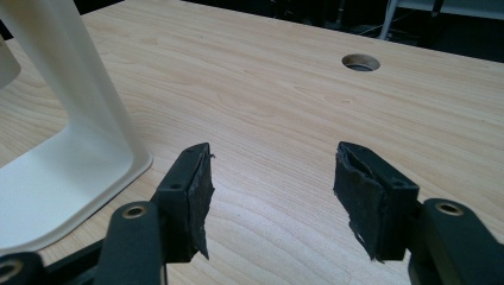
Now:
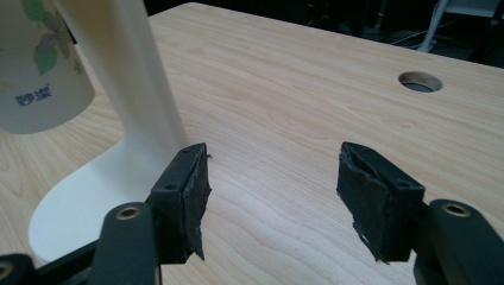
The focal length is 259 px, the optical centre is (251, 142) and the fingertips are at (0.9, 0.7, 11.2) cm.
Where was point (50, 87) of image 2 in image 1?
out of view
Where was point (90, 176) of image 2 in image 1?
[32, 164]
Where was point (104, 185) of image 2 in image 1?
[46, 172]
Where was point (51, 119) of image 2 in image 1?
out of view
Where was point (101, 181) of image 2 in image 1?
[43, 168]
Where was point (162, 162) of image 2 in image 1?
[110, 147]
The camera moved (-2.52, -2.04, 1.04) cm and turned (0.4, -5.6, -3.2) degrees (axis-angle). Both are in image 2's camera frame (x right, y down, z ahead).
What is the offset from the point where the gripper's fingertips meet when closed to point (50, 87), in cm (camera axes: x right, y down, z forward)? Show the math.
Match in image 1: out of view, so can't triangulate
Estimated depth ≈ 13.3 cm
Right of the camera = (x - centre x) * depth / focal length = (50 - 251) * 13.3 / 259 = -10.3 cm
Down from the camera = (y - centre y) * depth / focal length = (87 - 142) * 13.3 / 259 = -2.8 cm
From the fingertips = (right, down, depth) - fingertips = (-10.3, -2.8, 13.3) - (0.9, 0.7, 11.2) = (-11.2, -3.5, 2.1) cm
Between the fingers? no
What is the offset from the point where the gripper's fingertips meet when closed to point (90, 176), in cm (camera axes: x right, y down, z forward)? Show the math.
Match in image 1: (32, 164)
Lens distortion: small
Without the rotation = (32, 164) rotated by (-0.4, 5.6, 3.2) degrees = (71, 153)
Parallax in y = 153 - 176 = -23 px
Pixels from centre = 153 - 142 = 11 px
Depth = (focal length * move down - pixels from centre * move ahead) / parallax = (259 * (-2.04) - 11 * 1.04) / (-23) = (-528.36 - 11.44) / (-23) = -539.8 / (-23) = 23.5 cm
Right of the camera = (x - centre x) * depth / focal length = (90 - 251) * 23.5 / 259 = -14.6 cm
Down from the camera = (y - centre y) * depth / focal length = (176 - 142) * 23.5 / 259 = 3.1 cm
From the fingertips = (right, down, depth) - fingertips = (-14.6, 3.1, 23.5) - (0.9, 0.7, 11.2) = (-15.5, 2.4, 12.3) cm
Between the fingers? no
